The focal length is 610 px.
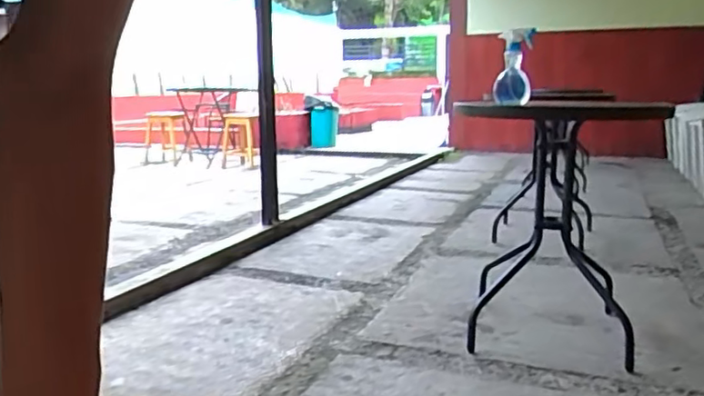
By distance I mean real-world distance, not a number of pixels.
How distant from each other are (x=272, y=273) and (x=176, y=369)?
96.6 cm

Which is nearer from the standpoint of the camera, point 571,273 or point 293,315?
point 293,315

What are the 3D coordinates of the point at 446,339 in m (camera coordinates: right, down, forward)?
(0.281, 0.422, 1.813)

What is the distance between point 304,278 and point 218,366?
859 mm

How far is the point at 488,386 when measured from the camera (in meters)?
1.582

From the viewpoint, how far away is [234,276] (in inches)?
96.61

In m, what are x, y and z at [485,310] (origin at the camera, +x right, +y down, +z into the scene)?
(0.435, 0.366, 1.983)

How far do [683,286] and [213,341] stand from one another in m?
1.712

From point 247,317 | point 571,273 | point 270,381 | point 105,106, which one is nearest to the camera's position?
point 105,106

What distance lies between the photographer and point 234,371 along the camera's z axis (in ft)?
5.446

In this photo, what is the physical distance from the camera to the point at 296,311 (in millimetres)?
2078

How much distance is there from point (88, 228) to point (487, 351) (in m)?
1.557

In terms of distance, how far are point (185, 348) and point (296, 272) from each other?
824mm

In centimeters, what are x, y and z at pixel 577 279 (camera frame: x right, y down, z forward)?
(86.3, 31.2, 233.1)

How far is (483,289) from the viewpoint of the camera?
2.106 meters

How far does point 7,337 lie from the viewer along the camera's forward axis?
38.8 cm

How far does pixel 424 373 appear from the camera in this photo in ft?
5.439

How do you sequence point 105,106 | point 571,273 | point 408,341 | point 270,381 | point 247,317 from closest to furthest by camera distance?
point 105,106
point 270,381
point 408,341
point 247,317
point 571,273

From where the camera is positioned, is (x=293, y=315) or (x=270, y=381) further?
(x=293, y=315)

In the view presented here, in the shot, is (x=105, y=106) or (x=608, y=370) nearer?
(x=105, y=106)

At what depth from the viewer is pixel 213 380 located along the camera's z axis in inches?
62.11

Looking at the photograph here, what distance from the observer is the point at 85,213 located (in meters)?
0.392

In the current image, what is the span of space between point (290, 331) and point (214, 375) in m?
0.376
